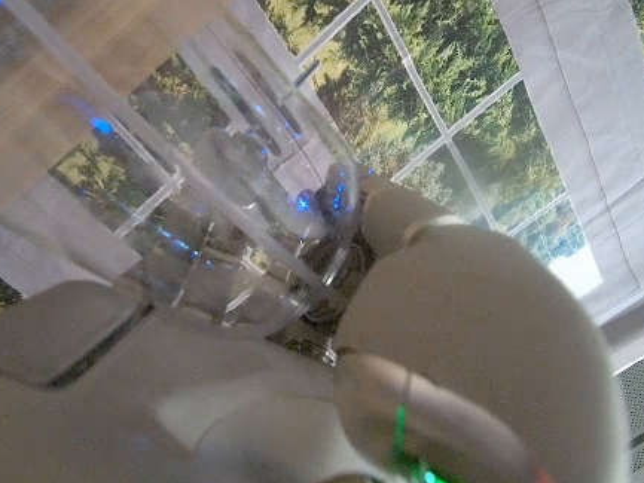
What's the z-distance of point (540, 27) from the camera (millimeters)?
462
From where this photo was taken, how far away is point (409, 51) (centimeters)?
43.7
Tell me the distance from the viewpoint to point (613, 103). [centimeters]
51.8
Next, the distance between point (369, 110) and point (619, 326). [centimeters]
61.5
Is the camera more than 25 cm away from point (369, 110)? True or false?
true
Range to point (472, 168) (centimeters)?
51.1
